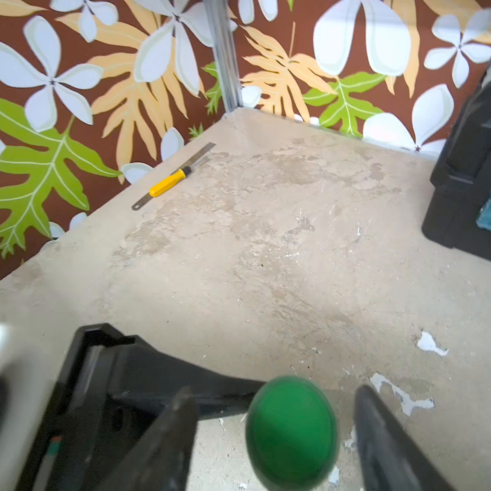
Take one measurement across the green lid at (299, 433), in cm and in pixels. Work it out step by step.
Actual size ≈ 3.1 cm
Edge pixels: (246, 433), (336, 433)
Size in pixels = 336 - 246 = 90 px
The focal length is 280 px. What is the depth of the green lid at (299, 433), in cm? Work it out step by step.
Depth = focal length * actual size / size in pixels = 280 * 3.1 / 90 = 9.6 cm
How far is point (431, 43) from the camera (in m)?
0.440
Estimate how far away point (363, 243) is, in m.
0.407
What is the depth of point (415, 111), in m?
0.517
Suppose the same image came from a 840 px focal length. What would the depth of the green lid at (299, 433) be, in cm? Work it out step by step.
Depth = focal length * actual size / size in pixels = 840 * 3.1 / 90 = 28.9 cm
